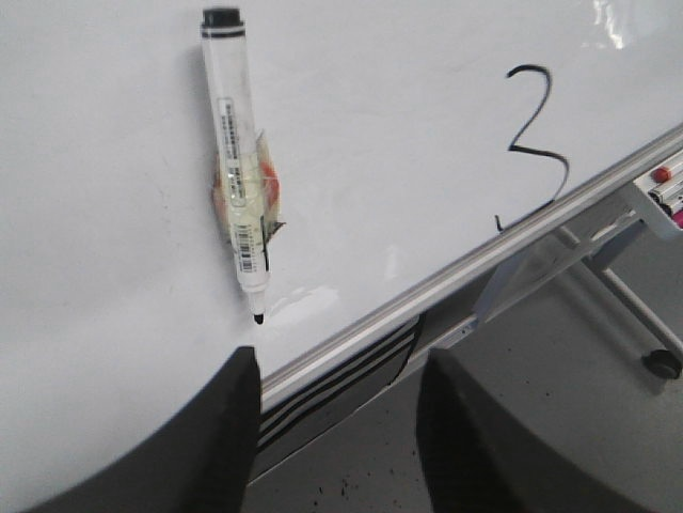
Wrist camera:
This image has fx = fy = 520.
Operator: Is the surface at [151, 51] nearer to the camera than the surface at [339, 450], or the other way round?
Robot: the surface at [151, 51]
Operator: I want to know how far the surface at [390, 65] is from the camera. Use centimeters. Roughly is fine.
Robot: 25 cm
Operator: Work out whether the surface at [44, 392] or the surface at [354, 283] is the more distant one.
Robot: the surface at [354, 283]
